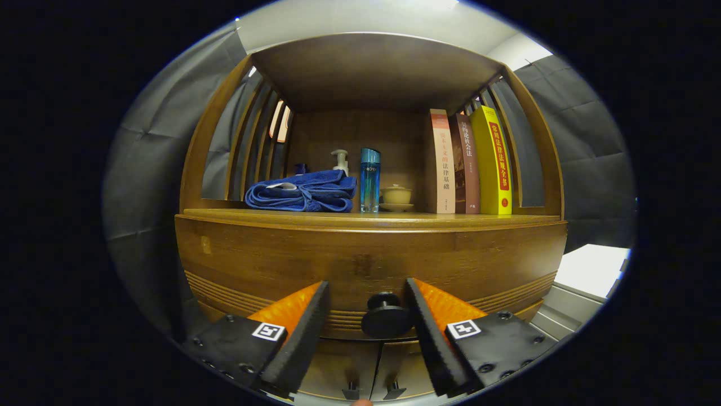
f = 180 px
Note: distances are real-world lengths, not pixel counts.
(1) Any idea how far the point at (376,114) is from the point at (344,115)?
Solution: ~10.6 cm
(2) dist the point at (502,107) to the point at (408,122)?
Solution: ~32.3 cm
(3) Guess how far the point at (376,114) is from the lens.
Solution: ~53.3 cm
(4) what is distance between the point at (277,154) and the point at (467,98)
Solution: ~62.9 cm
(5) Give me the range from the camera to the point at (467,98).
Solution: ~41.3 cm
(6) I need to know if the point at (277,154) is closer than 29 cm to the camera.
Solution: no
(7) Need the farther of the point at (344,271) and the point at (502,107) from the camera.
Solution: the point at (502,107)
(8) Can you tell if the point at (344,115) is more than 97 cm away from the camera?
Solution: no
